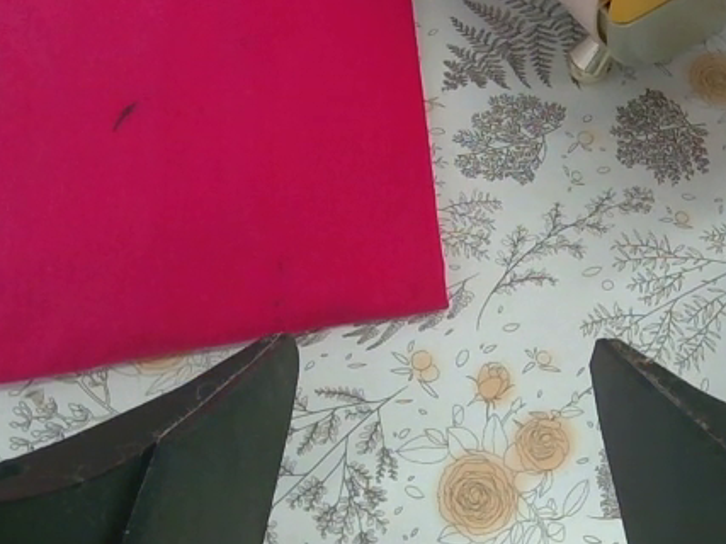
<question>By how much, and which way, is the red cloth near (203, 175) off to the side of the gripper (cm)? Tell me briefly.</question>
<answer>13.0 centimeters to the left.</answer>
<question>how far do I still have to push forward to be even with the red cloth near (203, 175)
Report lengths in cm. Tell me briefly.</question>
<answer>That'd be 18.1 centimeters.</answer>
